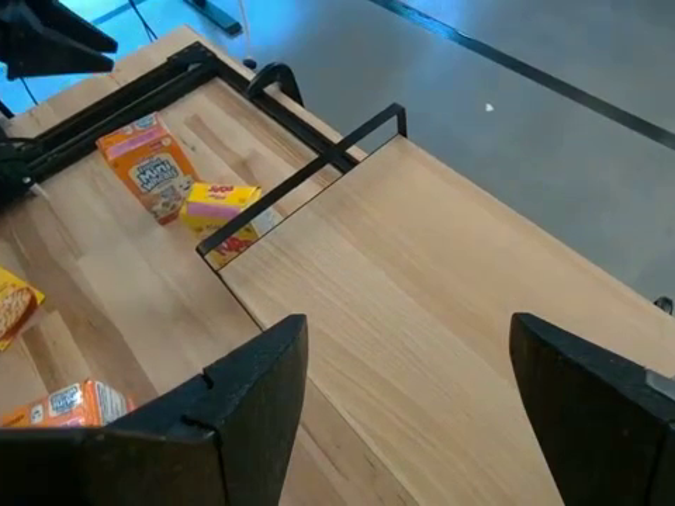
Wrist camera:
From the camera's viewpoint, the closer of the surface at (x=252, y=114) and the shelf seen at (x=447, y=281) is the shelf seen at (x=447, y=281).
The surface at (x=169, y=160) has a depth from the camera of 0.535 m.
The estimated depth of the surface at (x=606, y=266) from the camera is 1.374 m.
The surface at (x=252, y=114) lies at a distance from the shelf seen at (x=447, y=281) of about 0.476 m.
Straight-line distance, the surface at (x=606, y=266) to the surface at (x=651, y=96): 0.859 m.
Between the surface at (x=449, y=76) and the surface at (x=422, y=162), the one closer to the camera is the surface at (x=422, y=162).
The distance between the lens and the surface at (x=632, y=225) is 1.432 m.
